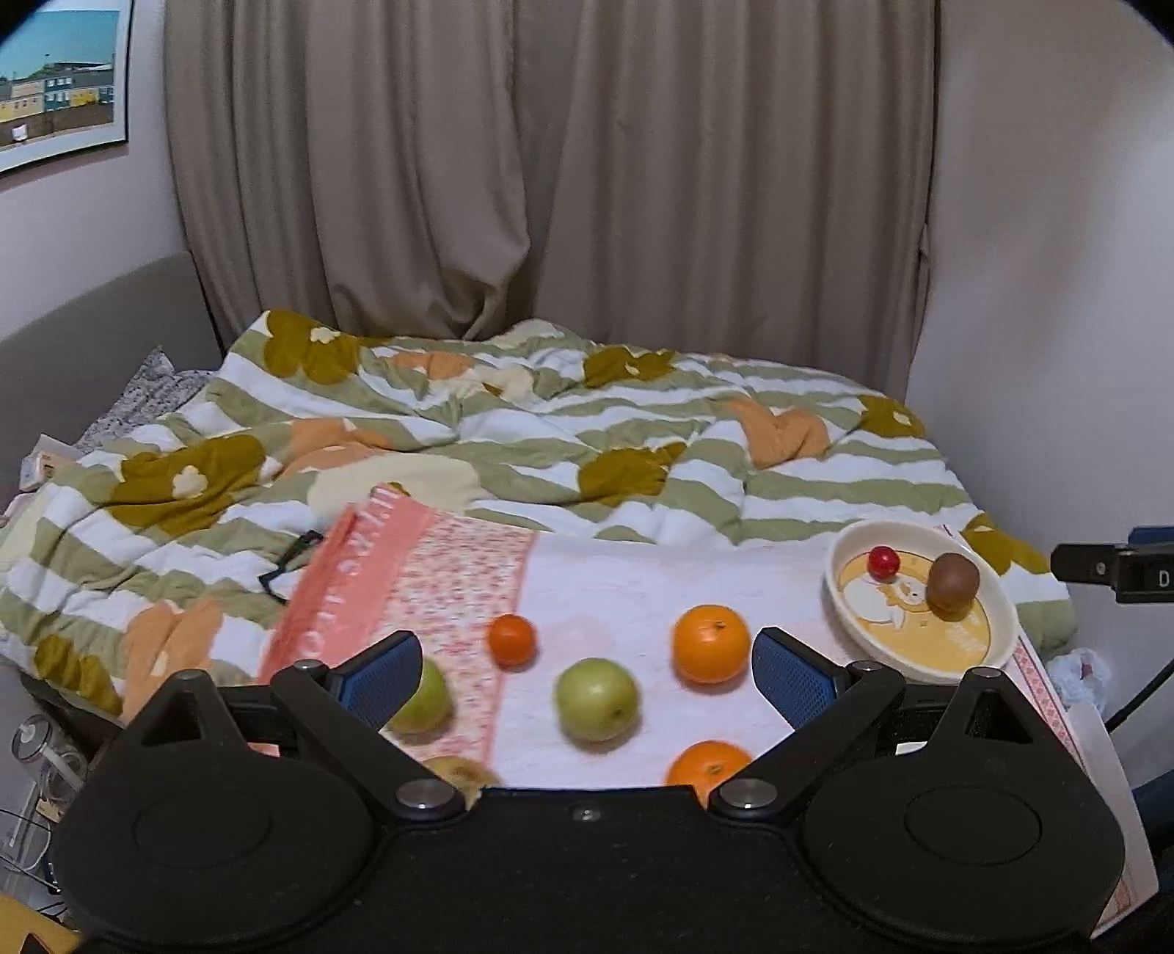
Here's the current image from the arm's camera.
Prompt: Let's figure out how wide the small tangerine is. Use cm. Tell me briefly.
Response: Roughly 3.7 cm.

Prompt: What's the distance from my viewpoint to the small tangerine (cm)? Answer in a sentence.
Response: That's 37.8 cm.

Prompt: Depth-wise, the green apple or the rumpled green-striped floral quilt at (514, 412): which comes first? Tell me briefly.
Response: Looks like the green apple.

